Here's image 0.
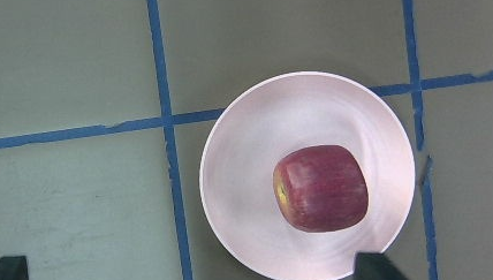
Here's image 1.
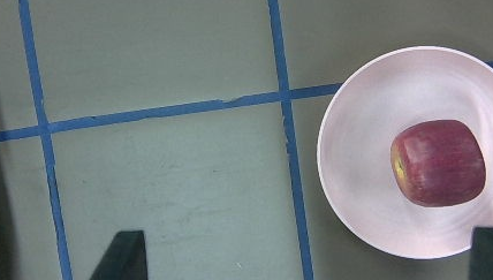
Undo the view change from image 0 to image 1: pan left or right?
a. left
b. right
b. right
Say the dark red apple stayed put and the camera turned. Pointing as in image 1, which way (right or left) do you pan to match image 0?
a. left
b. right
b. right
